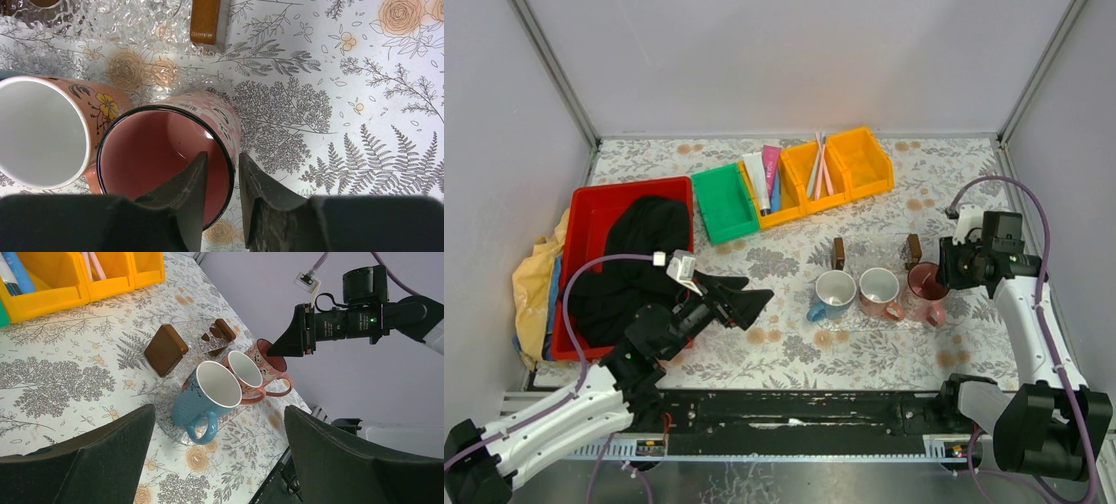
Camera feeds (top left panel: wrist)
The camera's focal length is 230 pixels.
On which side, left or right, of the fingers is the dark pink mug at (x=162, y=157)?

The dark pink mug at (x=162, y=157)? left.

Forward distance along the gripper's pointing direction, fingertips to the dark pink mug at (x=162, y=157)?

Approximately 38 mm.

